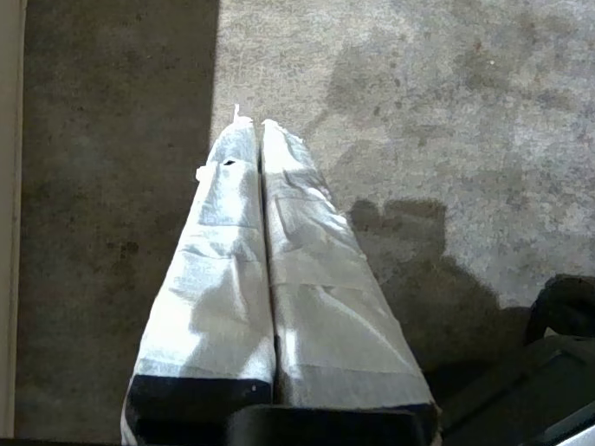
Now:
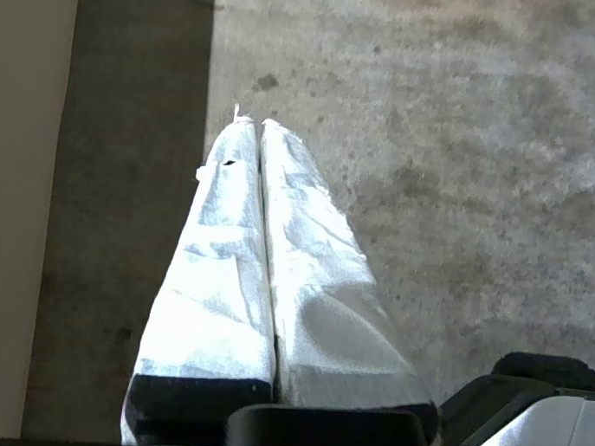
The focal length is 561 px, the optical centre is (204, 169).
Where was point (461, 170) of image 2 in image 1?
[542, 55]
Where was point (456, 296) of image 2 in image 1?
[514, 207]
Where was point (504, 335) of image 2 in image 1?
[563, 250]
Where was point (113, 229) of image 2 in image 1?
[111, 132]
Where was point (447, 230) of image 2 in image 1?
[513, 130]
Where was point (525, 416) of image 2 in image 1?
out of view
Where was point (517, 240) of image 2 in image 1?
out of view
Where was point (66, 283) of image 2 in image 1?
[61, 193]
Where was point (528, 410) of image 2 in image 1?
out of view
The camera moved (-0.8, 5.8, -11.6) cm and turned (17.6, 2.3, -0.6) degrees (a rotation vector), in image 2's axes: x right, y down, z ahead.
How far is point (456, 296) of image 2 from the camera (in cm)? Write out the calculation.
In image 1: (514, 207)
Lens distortion: small
Without the rotation = (514, 207) rotated by (-17.6, -2.3, 0.6) degrees = (505, 390)
Disparity in y = 390 - 296 = 94 px
Pixels from centre = 390 - 169 = 221 px
Depth = (focal length * move down - pixels from centre * move ahead) / disparity = (561 * 5.8 - 221 * (-11.6)) / 94 = (3253.8 - (-2563.6)) / 94 = 5817.4 / 94 = 61.9 cm
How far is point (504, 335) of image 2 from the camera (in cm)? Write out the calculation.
In image 1: (563, 250)
Lens distortion: small
Without the rotation = (563, 250) rotated by (-17.6, -2.3, 0.6) degrees = (563, 440)
Disparity in y = 440 - 335 = 105 px
Pixels from centre = 440 - 169 = 271 px
Depth = (focal length * move down - pixels from centre * move ahead) / disparity = (561 * 5.8 - 271 * (-11.6)) / 105 = (3253.8 - (-3143.6)) / 105 = 6397.4 / 105 = 60.9 cm
